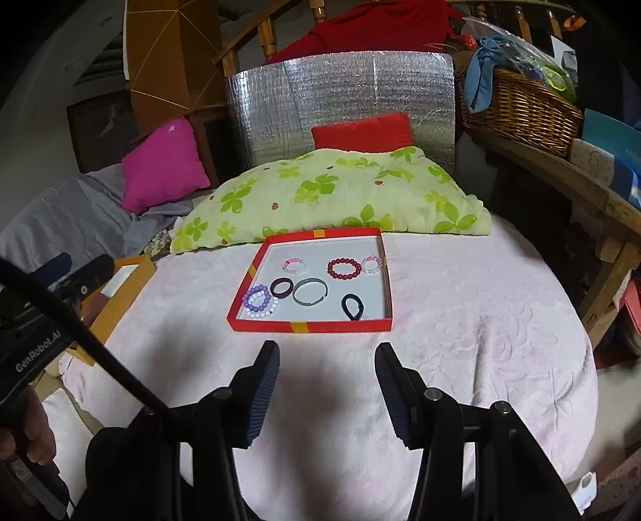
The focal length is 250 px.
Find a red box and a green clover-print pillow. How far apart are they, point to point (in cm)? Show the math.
Red box: at (239, 324), depth ≈ 38.8 cm
Green clover-print pillow: at (399, 190), depth ≈ 52.8 cm
Gap across the image ≈ 42.4 cm
Depth gap = 52.8 - 38.8 = 14.0 cm
Distance = sqrt(gap across the image^2 + depth gap^2) = sqrt(42.4^2 + 14.0^2) = 44.7 cm
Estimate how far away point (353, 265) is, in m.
0.486
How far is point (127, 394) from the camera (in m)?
0.309
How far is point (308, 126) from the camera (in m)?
0.946
